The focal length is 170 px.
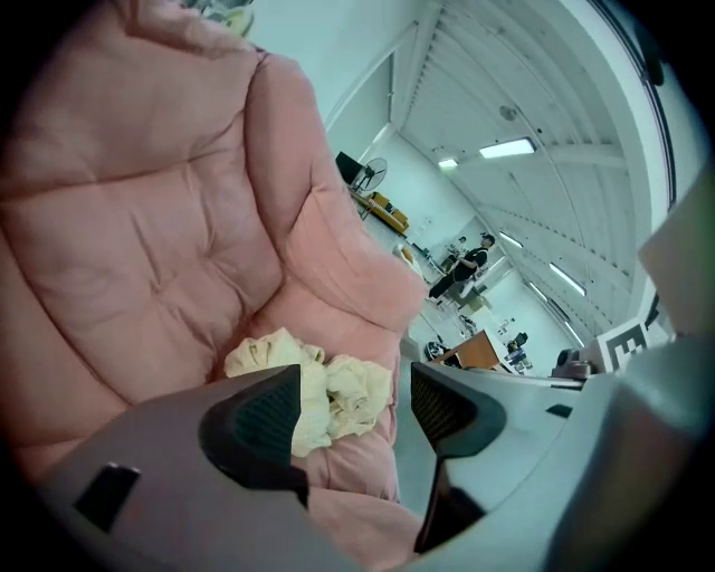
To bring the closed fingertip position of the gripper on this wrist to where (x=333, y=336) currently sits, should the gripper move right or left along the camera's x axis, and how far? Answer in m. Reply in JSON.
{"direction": "left", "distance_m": 0.063}

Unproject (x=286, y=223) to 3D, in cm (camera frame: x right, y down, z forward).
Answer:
(-15.3, -13.1, 34.3)

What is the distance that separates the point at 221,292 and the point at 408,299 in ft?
1.384

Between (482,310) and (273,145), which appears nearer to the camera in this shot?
(273,145)

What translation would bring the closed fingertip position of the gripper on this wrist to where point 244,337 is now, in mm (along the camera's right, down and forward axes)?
(-231, 55, 182)

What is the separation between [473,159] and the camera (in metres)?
2.906

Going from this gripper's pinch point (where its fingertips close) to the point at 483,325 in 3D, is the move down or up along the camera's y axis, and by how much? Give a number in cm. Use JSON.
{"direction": "down", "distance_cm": 127.7}

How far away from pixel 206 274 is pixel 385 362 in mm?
435

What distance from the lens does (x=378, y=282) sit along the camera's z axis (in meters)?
0.405

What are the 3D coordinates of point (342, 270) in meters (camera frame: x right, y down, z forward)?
(-0.032, -0.029, 0.383)

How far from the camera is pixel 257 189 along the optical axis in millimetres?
279

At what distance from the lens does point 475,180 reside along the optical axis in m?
3.639

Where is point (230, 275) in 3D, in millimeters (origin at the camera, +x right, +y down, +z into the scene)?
(-224, -15, 261)

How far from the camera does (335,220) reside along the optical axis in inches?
14.42

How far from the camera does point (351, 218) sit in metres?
0.395

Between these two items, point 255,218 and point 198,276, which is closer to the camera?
point 198,276

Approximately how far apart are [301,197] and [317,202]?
0.038 metres

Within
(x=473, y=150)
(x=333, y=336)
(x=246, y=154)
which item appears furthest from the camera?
(x=473, y=150)

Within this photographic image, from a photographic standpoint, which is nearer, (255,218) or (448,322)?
(255,218)

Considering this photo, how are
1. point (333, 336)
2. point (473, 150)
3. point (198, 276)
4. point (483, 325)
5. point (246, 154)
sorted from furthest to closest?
1. point (483, 325)
2. point (473, 150)
3. point (333, 336)
4. point (246, 154)
5. point (198, 276)

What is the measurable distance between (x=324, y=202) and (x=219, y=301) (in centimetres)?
28.5

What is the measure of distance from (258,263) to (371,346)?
33.0 cm

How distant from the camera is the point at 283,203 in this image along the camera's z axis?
0.314 m

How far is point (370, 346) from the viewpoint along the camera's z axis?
0.418 metres

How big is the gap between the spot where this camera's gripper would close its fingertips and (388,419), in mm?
349

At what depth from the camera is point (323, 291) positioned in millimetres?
404

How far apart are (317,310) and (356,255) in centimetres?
16.1
